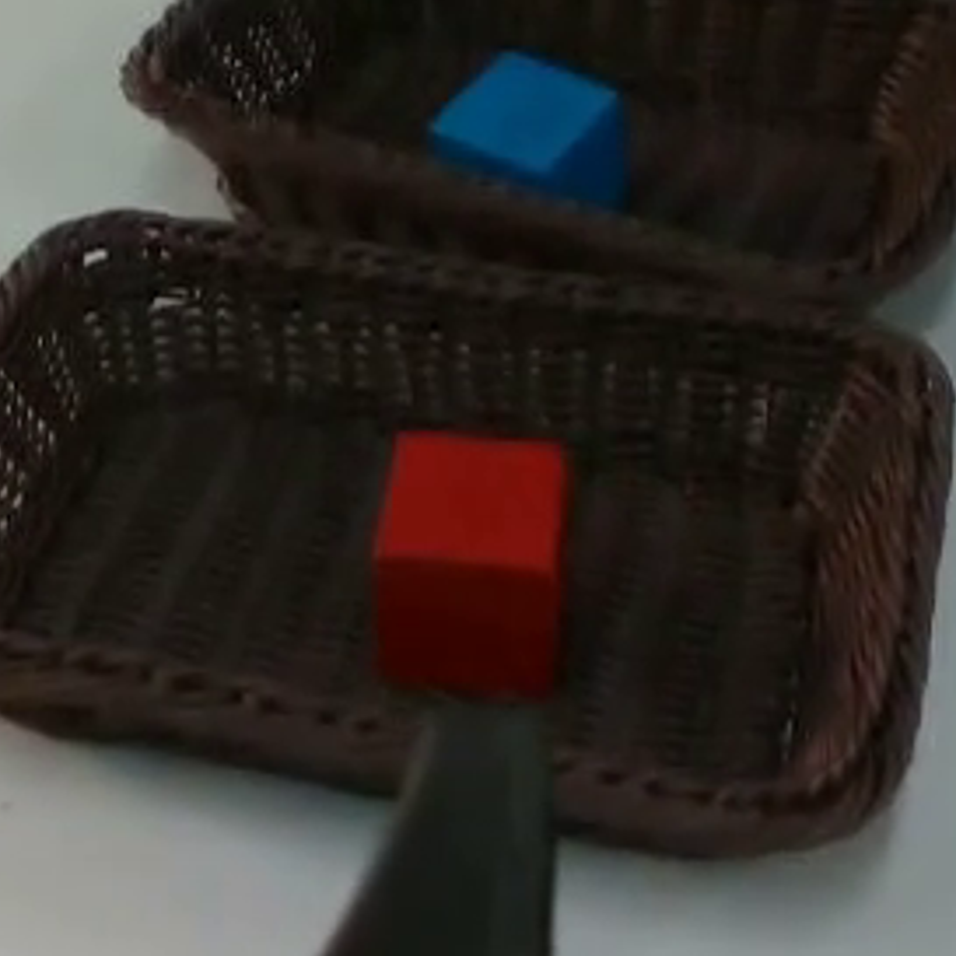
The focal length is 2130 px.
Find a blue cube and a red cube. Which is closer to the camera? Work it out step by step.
Blue cube: pixel (530, 120), depth ~ 71.9 cm
Red cube: pixel (467, 558), depth ~ 56.1 cm
Depths: 56.1 < 71.9
Closer: red cube
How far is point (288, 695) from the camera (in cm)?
52.7
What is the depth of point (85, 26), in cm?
91.4
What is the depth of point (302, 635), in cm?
60.5
